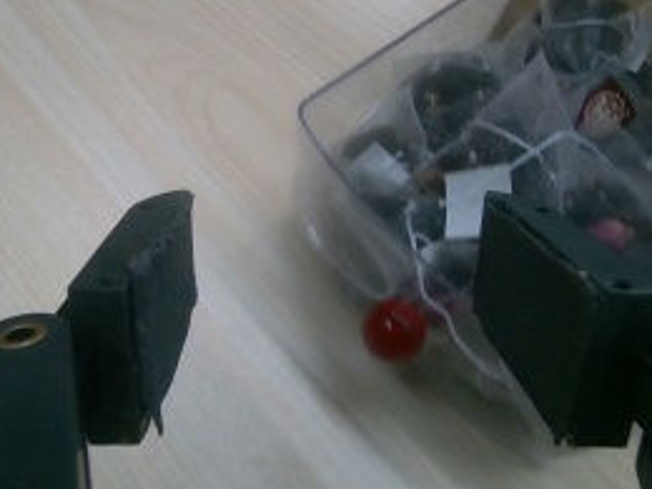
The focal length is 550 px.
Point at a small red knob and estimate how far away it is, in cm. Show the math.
Pixel: (394, 332)
Endpoints: (396, 297), (396, 362)
Size in the image = 362 − 297 = 65 px
Real size ≈ 1.7 cm
Distance = focal length × real size ÷ size in the image = 550 × 1.7 ÷ 65 = 14.4 cm
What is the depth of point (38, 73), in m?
0.23
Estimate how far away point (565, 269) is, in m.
0.07
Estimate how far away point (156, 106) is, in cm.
22.9
